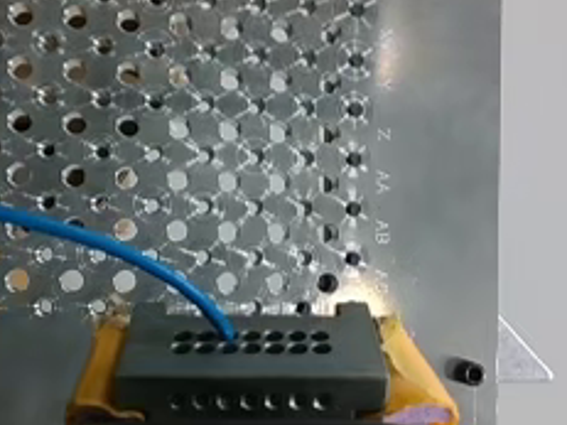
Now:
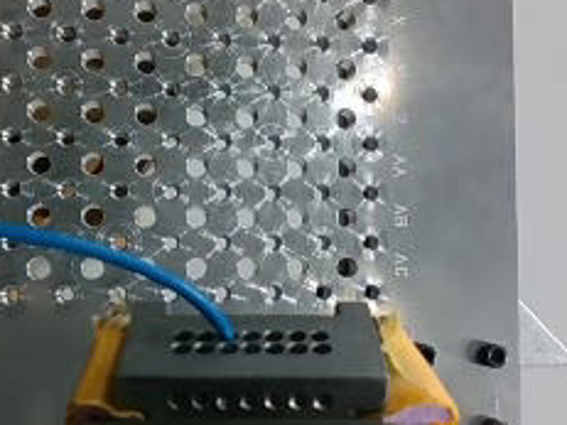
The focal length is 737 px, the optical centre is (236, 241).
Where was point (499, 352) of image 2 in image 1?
[476, 370]
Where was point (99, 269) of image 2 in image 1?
[79, 281]
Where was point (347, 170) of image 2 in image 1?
[330, 185]
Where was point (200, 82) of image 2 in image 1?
[182, 94]
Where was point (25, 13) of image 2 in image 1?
[6, 21]
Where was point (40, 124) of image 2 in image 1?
[20, 134]
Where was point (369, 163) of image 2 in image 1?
[352, 178]
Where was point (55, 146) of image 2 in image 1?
[35, 157]
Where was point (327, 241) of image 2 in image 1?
[308, 257]
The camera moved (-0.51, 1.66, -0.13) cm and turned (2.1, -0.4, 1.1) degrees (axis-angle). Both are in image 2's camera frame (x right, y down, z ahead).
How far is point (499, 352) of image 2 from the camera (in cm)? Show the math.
Match in image 1: (476, 370)
Lens distortion: small
With the camera's turn undone = (476, 370) rotated by (-2.1, 0.4, -1.1) degrees = (486, 394)
Shift in y = 394 - 352 = 42 px
Pixels from centre = 394 - 241 = 153 px
Depth = (focal length * move down - pixels from centre * move ahead) / shift = (737 * 1.66 - 153 * (-0.13)) / 42 = (1223.42 - (-19.89)) / 42 = 1243.31 / 42 = 29.6 cm
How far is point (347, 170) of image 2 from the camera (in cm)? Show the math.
Match in image 1: (330, 185)
Lens distortion: small
With the camera's turn undone = (330, 185) rotated by (-2.1, 0.4, -1.1) degrees = (334, 210)
Shift in y = 210 - 170 = 40 px
Pixels from centre = 210 - 241 = -31 px
Depth = (focal length * move down - pixels from centre * move ahead) / shift = (737 * 1.66 - (-31) * (-0.13)) / 40 = (1223.42 - 4.03) / 40 = 1219.39 / 40 = 30.5 cm
